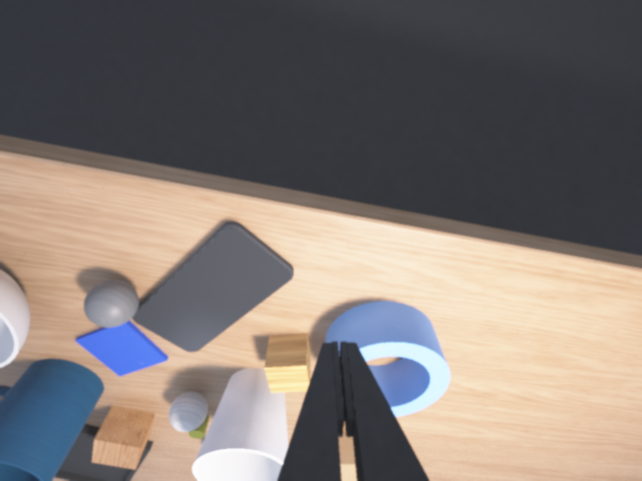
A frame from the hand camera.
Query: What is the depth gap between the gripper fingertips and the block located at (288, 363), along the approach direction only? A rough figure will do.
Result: 116 millimetres
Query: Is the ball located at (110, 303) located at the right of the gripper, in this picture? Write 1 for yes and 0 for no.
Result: 0
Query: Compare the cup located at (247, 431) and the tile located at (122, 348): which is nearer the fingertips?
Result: the cup
